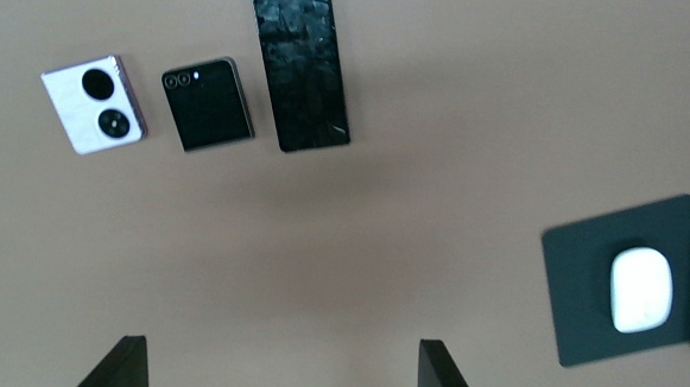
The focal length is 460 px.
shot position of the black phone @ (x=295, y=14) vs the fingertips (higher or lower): Higher.
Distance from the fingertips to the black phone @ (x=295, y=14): 33.0cm.
